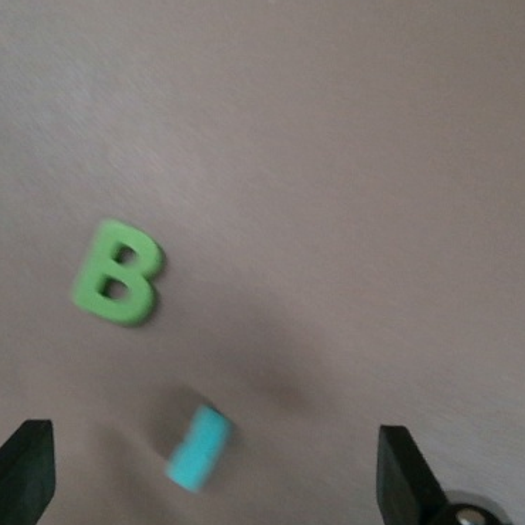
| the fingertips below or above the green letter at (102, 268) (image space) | Below |
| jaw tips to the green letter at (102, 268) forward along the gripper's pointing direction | 1.0 in |
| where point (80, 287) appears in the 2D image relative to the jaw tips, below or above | Above |
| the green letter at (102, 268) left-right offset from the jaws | Left: 1.6 in |
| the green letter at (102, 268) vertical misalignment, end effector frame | Up: 2.0 in |
